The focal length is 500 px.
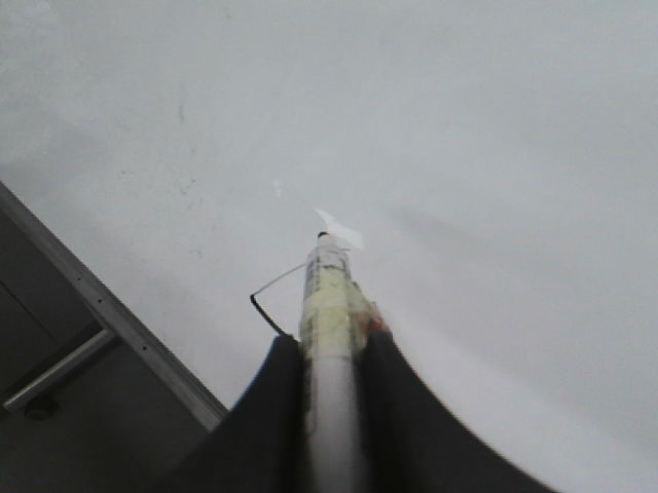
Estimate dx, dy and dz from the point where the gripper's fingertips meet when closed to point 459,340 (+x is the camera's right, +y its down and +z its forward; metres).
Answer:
(0.059, 0.018, 0.121)

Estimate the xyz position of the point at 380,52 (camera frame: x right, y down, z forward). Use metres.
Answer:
(0.026, -0.099, 0.273)

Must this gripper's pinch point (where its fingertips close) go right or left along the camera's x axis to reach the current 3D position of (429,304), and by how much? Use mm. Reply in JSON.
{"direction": "right", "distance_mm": 47}

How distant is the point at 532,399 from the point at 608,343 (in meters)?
0.039

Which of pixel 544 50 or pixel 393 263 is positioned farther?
pixel 393 263

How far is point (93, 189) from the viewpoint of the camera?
0.407 metres

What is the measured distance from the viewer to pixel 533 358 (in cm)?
22.0

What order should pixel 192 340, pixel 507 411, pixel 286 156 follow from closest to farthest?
pixel 507 411
pixel 286 156
pixel 192 340

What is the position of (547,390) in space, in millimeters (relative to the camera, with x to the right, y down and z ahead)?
(91, 66, 216)

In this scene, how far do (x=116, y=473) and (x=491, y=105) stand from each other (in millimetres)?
1294

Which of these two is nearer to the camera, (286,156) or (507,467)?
(507,467)

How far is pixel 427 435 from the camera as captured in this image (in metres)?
0.074

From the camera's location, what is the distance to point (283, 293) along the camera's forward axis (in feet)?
0.975

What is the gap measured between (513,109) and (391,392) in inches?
7.26

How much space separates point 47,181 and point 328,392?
434 mm

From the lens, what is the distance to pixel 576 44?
22.0cm

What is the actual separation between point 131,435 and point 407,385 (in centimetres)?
132.7

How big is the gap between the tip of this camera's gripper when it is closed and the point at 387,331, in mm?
143

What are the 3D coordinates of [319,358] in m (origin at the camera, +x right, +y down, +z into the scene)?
(-0.003, 0.026, 0.107)

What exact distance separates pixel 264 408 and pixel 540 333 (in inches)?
6.73

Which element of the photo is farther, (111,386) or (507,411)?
(111,386)

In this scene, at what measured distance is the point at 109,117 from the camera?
1.318 feet

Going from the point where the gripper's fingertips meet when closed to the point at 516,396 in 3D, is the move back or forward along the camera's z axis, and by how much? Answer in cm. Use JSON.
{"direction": "forward", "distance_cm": 10.6}

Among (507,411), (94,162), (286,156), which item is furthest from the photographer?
(94,162)

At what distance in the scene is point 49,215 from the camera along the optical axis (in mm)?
439

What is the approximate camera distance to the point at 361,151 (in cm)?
27.6

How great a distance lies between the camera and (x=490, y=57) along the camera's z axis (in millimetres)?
240
